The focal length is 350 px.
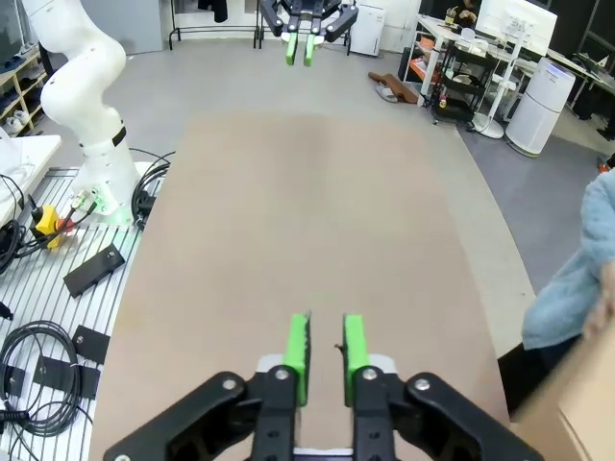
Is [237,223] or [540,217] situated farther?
[540,217]

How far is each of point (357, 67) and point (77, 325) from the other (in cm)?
358.4

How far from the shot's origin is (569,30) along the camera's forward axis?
9.738 feet

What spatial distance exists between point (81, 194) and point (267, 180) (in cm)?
48.1

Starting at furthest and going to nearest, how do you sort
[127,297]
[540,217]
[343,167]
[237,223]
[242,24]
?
[242,24] → [540,217] → [343,167] → [237,223] → [127,297]

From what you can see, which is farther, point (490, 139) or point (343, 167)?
point (490, 139)

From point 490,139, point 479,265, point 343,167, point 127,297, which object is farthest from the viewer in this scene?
point 490,139

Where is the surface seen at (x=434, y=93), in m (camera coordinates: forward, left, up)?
(2.779, -1.156, 1.294)

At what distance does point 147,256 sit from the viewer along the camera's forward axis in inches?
21.13

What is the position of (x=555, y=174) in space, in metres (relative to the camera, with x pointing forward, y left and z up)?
(2.561, -2.311, 0.576)

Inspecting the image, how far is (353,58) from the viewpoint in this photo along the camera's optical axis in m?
3.56

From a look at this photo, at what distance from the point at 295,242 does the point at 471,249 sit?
62.97 inches

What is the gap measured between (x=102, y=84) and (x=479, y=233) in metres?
2.04

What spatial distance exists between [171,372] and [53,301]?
42.2 cm

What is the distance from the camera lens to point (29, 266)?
25.41 inches

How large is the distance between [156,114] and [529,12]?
10.511 ft

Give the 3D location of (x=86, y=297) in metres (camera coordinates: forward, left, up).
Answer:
(0.626, 0.479, -0.132)

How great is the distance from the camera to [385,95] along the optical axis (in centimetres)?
294.6

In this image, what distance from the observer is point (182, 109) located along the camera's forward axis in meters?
2.51

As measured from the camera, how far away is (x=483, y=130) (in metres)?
2.78

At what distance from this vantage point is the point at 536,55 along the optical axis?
2.43 meters

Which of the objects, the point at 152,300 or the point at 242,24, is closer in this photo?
the point at 152,300

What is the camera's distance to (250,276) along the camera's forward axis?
0.53 m
